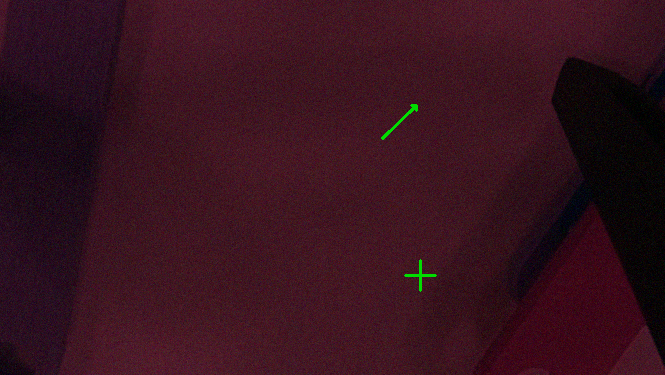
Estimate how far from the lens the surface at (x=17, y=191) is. Roughly 11.7 centimetres from the viewpoint.
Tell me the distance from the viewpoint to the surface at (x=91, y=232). About 12.8 centimetres from the camera.
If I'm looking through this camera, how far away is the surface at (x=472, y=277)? 14.5 centimetres.
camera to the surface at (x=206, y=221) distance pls Maybe 13.2 centimetres.
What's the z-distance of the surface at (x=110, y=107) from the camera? Roughly 12.3 centimetres.
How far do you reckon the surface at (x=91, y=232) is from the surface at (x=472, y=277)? 7.2 centimetres or so.
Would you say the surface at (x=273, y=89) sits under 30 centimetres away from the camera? Yep.
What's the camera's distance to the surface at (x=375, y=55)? 13.0 centimetres.
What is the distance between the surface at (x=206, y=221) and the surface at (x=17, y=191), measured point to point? Estimated: 3.4 centimetres.
